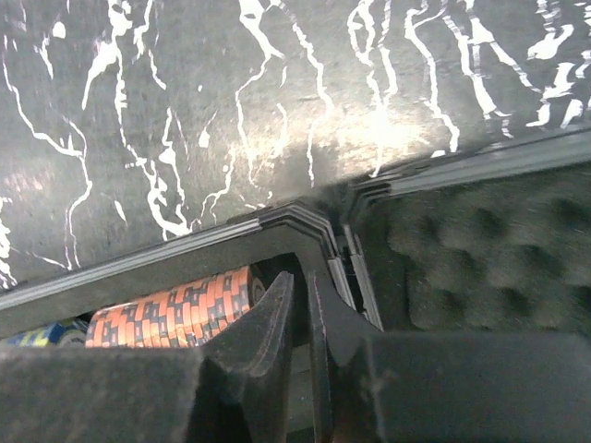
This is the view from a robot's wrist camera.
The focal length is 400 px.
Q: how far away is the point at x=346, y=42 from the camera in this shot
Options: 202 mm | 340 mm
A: 202 mm
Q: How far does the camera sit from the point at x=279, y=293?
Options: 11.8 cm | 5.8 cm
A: 11.8 cm
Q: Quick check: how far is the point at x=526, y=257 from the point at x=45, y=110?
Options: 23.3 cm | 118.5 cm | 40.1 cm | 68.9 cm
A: 23.3 cm
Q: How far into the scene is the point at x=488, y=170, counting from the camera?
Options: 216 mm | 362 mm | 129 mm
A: 129 mm
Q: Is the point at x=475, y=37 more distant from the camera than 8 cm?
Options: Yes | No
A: Yes
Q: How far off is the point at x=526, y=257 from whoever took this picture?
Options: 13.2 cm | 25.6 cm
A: 13.2 cm
